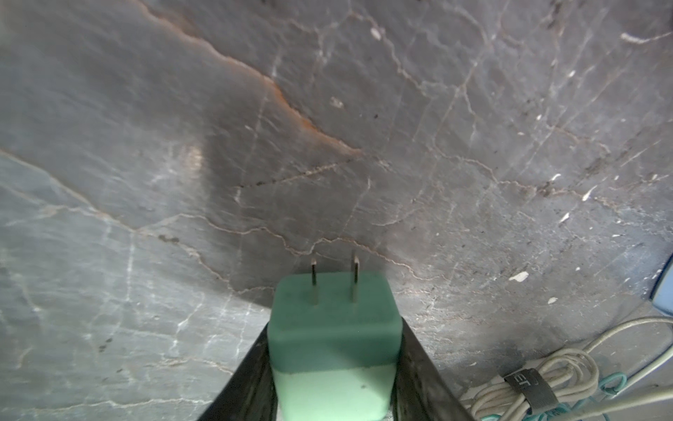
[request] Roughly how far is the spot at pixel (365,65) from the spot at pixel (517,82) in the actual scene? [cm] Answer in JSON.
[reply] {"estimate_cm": 5}
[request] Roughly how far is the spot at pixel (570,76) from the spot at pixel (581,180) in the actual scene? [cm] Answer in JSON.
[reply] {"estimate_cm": 5}
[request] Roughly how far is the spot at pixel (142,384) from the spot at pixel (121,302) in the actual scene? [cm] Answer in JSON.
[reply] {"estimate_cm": 5}
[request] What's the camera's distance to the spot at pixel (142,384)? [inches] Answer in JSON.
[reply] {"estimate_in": 4}
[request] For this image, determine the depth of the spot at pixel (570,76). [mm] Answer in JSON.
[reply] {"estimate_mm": 80}
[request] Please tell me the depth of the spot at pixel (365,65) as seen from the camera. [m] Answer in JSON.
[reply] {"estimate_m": 0.06}
